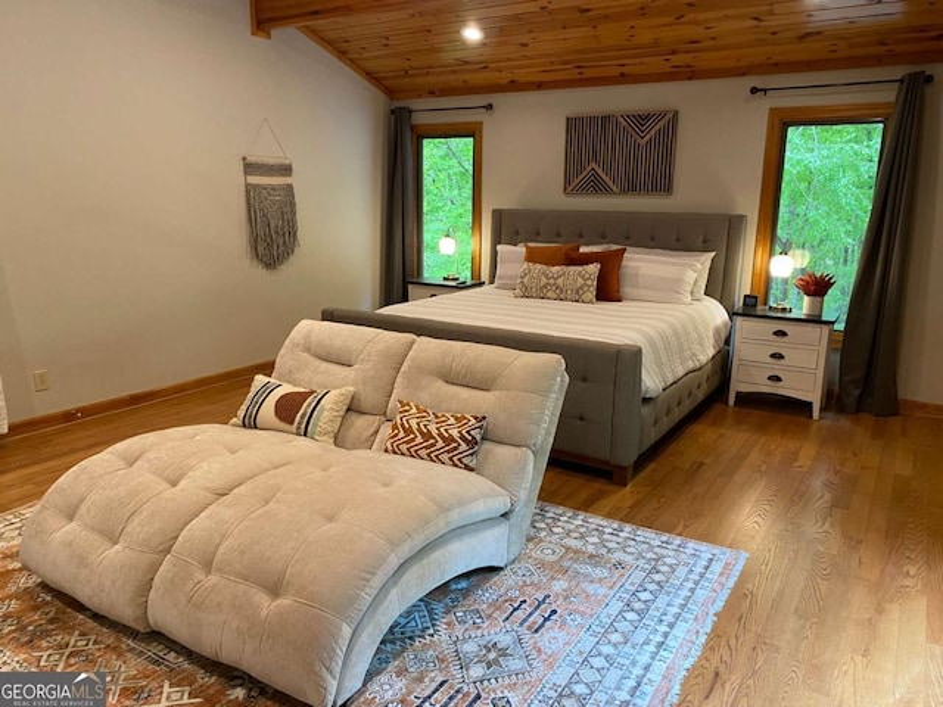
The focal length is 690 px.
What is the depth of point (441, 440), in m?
2.557
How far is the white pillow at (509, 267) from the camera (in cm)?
532.4
